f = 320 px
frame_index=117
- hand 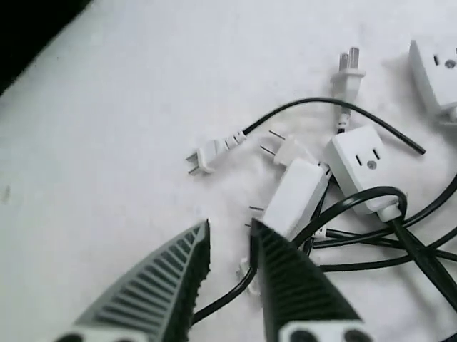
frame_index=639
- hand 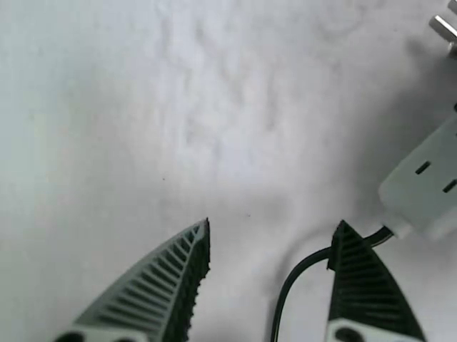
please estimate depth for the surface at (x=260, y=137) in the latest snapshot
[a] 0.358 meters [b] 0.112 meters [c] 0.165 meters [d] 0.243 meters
c

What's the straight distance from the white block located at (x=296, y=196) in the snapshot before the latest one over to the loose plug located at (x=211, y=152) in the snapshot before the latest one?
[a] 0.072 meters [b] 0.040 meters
a

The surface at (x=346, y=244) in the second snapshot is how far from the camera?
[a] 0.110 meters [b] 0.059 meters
a

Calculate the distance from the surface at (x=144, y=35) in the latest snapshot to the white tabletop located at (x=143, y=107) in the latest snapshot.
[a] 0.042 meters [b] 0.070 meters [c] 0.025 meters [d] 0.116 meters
a

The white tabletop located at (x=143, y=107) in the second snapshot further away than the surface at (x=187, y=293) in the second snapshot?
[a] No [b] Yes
b

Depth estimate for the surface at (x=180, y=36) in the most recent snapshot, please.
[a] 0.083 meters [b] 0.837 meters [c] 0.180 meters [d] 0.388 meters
c

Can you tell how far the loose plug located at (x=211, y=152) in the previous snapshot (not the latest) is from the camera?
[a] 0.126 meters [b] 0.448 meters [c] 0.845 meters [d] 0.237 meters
d

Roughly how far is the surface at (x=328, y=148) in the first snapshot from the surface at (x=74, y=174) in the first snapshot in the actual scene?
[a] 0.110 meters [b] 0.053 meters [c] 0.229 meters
c

